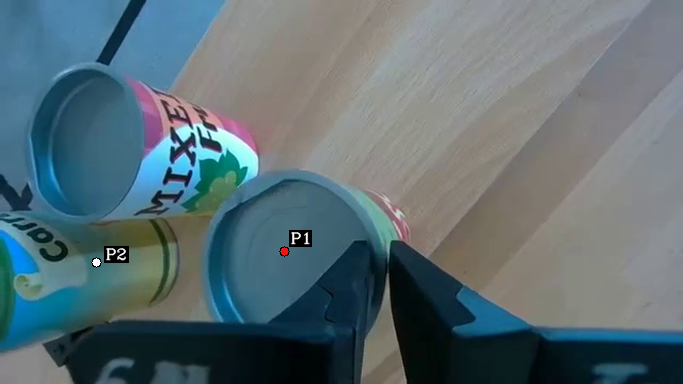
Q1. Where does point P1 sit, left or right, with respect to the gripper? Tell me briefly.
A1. From what I can see, left.

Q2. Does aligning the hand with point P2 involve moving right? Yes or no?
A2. No

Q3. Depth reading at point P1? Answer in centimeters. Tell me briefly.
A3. 12.2 cm or so.

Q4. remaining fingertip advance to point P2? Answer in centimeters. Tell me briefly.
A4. Still 5.5 cm.

